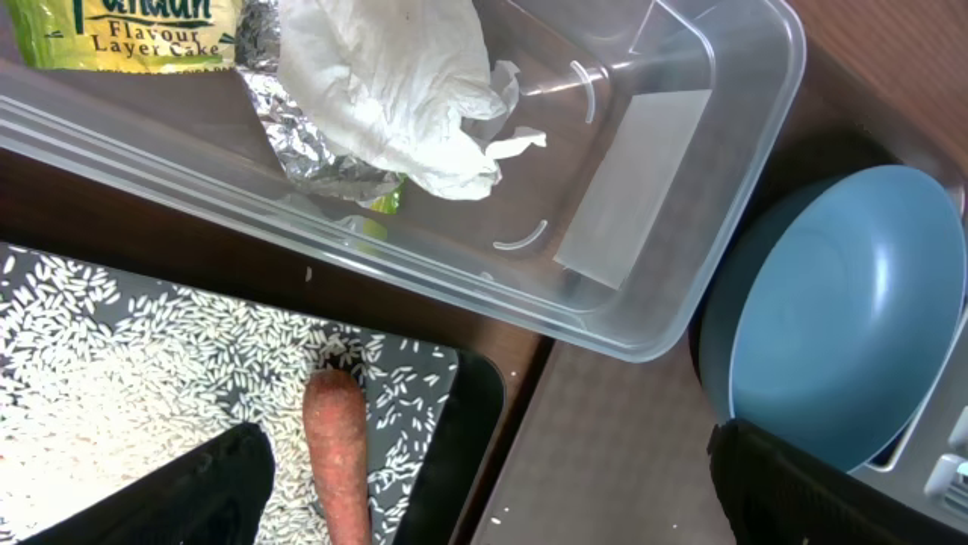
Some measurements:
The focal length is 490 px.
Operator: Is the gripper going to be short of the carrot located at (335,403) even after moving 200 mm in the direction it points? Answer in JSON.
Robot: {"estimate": false}
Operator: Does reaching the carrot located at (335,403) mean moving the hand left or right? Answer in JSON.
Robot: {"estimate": "left"}
